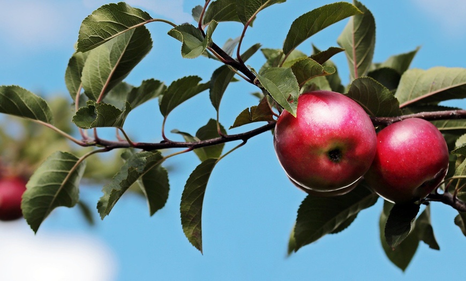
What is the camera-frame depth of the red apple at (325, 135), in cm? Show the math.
Edge pixels: (273, 141), (377, 141)
Real size parallel to the image plane ≈ 7.5 cm
Apparent size = 377 - 273 = 104 px
Focal length ≈ 2280 px
Distance = focal length × real size / apparent size = 2280 × 7.5 / 104 = 164.4 cm
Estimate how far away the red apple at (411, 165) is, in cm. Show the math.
Edge pixels: (406, 118), (406, 201)
Real size parallel to the image plane ≈ 6.1 cm
Apparent size = 201 - 118 = 83 px
Distance = focal length × real size / apparent size = 2280 × 6.1 / 83 = 167.6 cm
